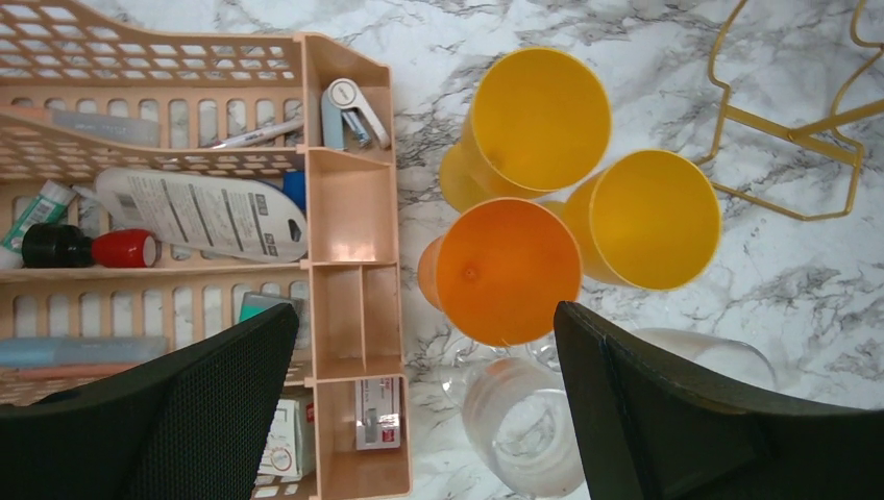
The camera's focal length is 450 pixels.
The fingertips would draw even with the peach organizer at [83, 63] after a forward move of 254 mm.
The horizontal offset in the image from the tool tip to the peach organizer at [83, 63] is 269 mm left.
